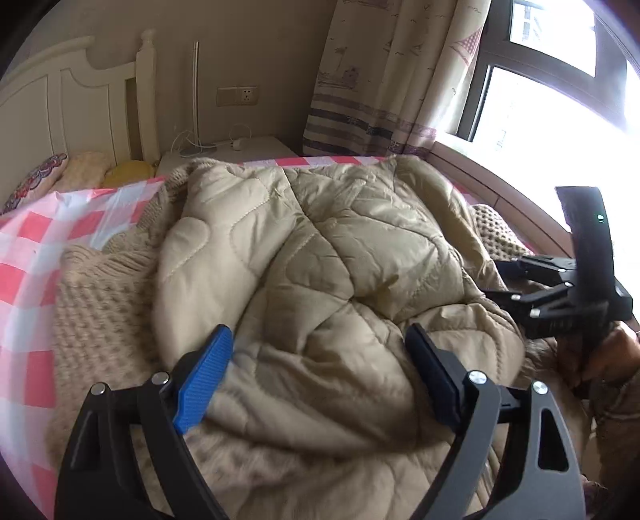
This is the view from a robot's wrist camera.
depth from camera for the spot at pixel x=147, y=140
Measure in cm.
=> 71.7
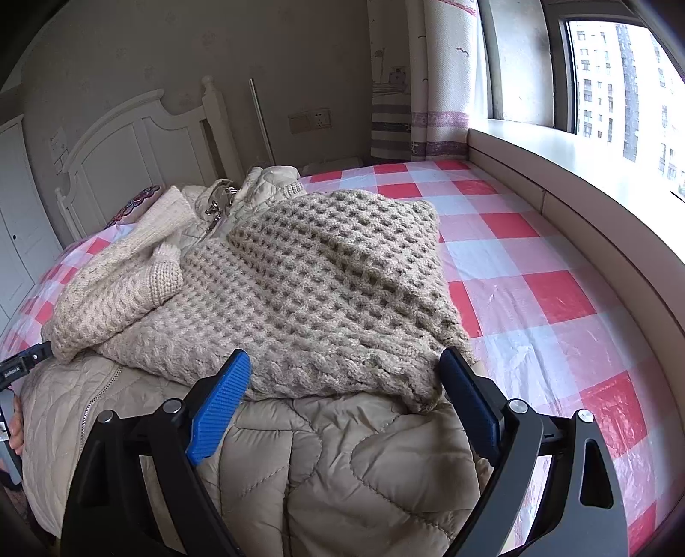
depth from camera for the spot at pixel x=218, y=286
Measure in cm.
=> 20.2
